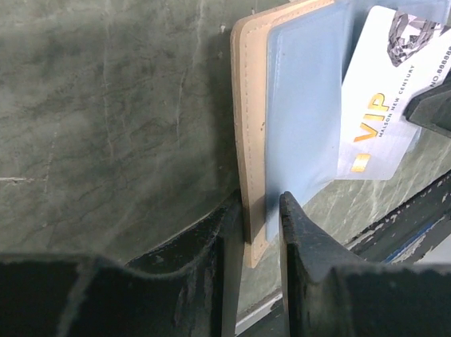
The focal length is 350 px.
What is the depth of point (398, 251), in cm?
34.3
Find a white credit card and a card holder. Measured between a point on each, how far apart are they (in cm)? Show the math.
White credit card: pixel (407, 48), depth ≈ 15.7 cm
Card holder: pixel (310, 41), depth ≈ 13.3 cm
Offset in the image plane ≈ 4.7 cm
Depth offset = 15.7 - 13.3 = 2.4 cm
Distance = √(offset in the image plane² + depth offset²) = √(4.7² + 2.4²) = 5.3 cm
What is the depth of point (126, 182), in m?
0.117
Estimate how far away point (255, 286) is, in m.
0.200
